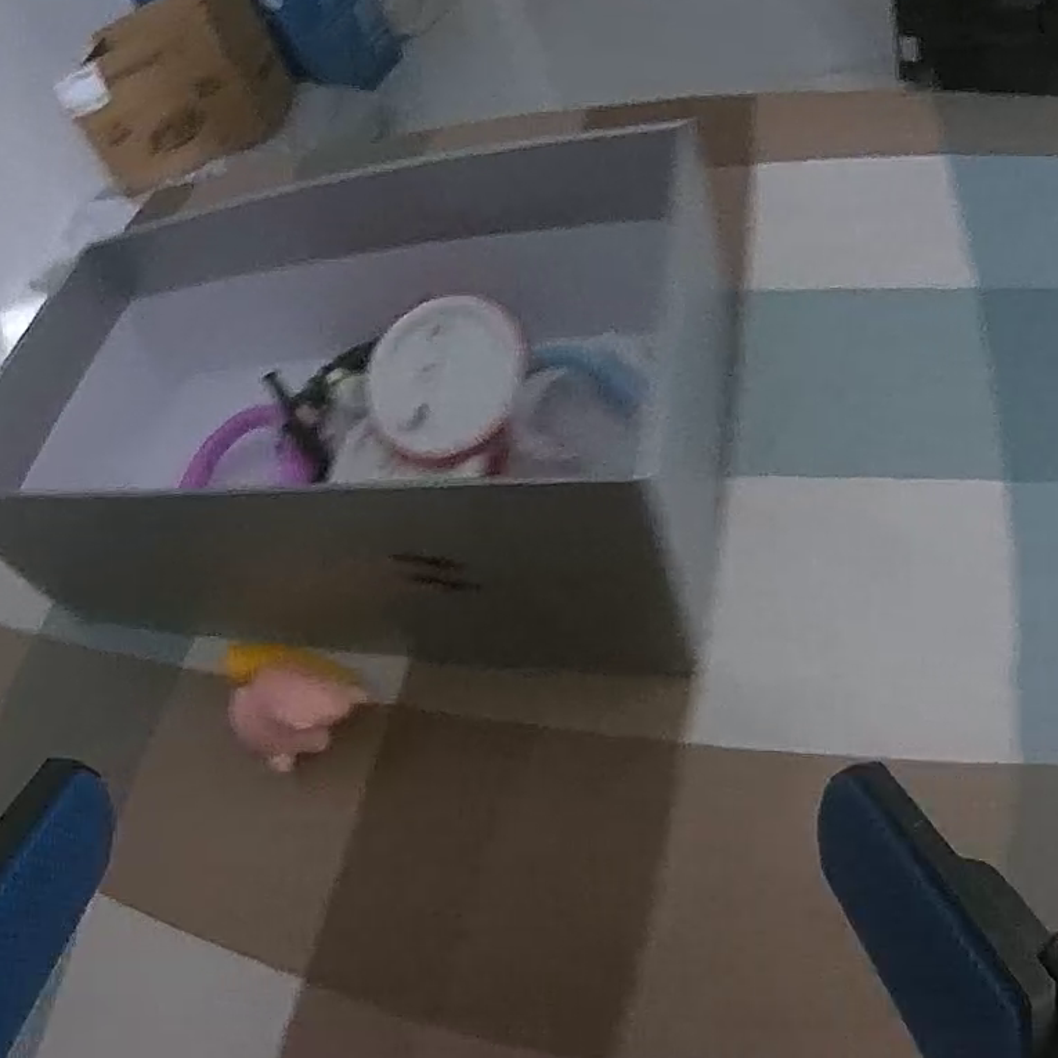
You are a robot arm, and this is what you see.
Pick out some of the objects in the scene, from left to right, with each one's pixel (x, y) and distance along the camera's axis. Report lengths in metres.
purple ring: [202, 466], 0.239 m
pink toy: [284, 712], 0.164 m
white round lid container: [443, 381], 0.200 m

